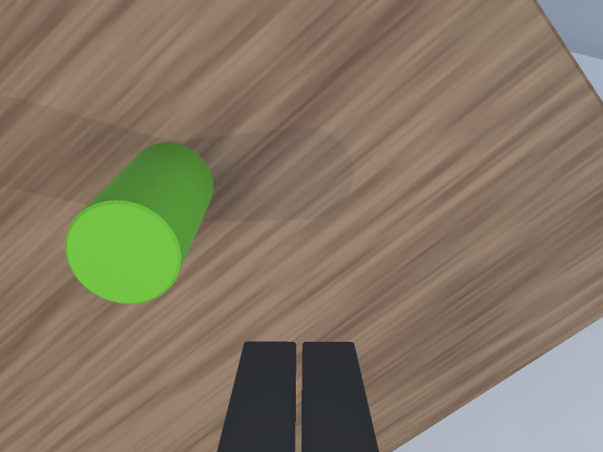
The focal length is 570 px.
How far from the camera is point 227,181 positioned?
10.63 inches

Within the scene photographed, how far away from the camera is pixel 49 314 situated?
29.8 centimetres

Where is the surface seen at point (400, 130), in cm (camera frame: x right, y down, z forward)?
(4.5, -4.3, 26.0)

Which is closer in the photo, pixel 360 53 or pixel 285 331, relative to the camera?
pixel 360 53

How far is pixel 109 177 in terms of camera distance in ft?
0.885

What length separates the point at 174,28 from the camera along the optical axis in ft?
0.801

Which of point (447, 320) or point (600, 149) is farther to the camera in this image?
point (447, 320)

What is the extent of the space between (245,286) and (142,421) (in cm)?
10.5

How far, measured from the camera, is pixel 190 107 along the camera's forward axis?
10.11 inches

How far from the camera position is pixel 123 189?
202 mm

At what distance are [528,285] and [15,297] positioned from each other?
261 mm

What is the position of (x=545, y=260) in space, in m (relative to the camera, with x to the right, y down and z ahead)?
(0.123, 0.017, 0.285)

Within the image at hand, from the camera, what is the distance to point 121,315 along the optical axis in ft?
0.980

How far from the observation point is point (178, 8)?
241mm

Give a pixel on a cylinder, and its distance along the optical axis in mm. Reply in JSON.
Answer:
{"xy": [140, 225], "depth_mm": 194}

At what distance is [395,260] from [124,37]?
0.161 meters

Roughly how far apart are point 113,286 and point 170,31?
11.2cm
